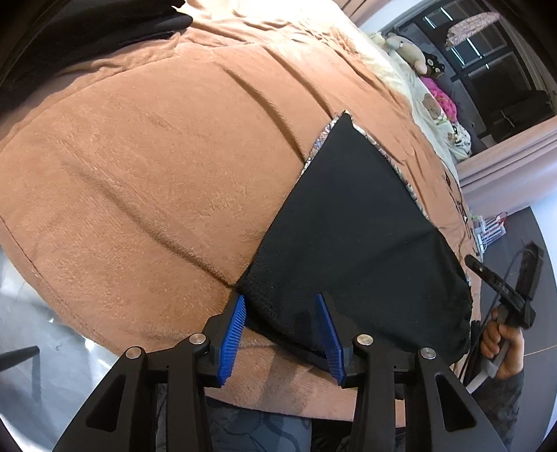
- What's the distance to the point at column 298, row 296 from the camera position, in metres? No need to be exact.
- Approximately 0.14 metres.
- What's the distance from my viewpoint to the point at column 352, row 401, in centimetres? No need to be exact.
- Approximately 14 centimetres.
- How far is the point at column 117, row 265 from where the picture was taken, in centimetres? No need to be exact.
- Approximately 9 centimetres.
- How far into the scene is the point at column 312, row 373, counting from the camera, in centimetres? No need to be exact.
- Approximately 13 centimetres.
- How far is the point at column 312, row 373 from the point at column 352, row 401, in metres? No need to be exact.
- Approximately 0.07 metres.
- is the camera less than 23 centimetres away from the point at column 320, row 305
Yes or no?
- Yes.
